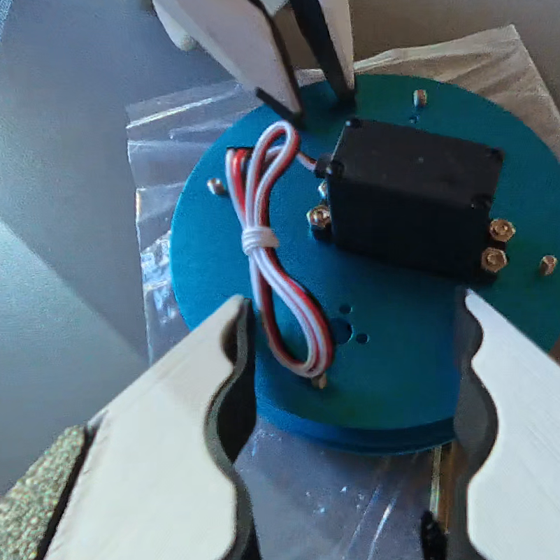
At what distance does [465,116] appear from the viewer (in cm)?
18.1

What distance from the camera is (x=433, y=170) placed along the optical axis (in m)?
0.135

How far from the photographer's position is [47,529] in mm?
76

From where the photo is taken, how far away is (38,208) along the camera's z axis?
0.251 meters

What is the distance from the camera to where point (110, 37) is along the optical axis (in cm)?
29.7

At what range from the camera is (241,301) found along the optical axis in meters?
0.131
